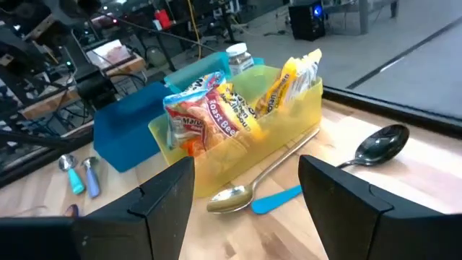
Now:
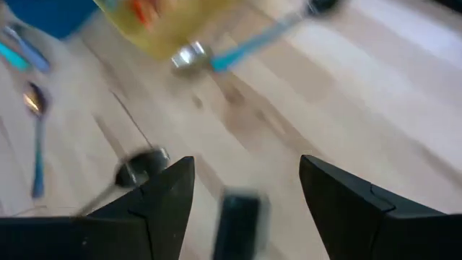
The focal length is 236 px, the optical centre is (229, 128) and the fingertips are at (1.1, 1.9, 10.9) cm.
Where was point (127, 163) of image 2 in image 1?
out of view
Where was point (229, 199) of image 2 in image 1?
out of view
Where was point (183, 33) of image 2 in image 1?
[228, 175]
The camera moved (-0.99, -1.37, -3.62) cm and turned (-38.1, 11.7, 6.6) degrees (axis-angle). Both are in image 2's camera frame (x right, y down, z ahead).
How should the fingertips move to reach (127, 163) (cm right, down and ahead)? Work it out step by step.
In image 1: out of view, so can't triangulate
Estimated depth ≈ 29.2 cm
Right of the camera ≈ -12.8 cm
Down from the camera ≈ 4.4 cm
From the fingertips = (right, down, depth) - fingertips = (-12.8, 4.4, 29.2) - (1.1, 1.9, 10.9) = (-13.9, 2.5, 18.3) cm
Between the fingers? no
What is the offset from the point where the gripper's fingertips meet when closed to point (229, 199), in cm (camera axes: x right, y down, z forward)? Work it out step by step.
In image 1: out of view, so can't triangulate
Estimated depth ≈ 18.1 cm
Right of the camera = (x - centre x) · depth / focal length = (229 - 229) · 18.1 / 236 = 0.0 cm
Down from the camera = (y - centre y) · depth / focal length = (199 - 128) · 18.1 / 236 = 5.4 cm
From the fingertips = (right, down, depth) - fingertips = (0.0, 5.4, 18.1) - (1.1, 1.9, 10.9) = (-1.1, 3.5, 7.2) cm
Between the fingers? no
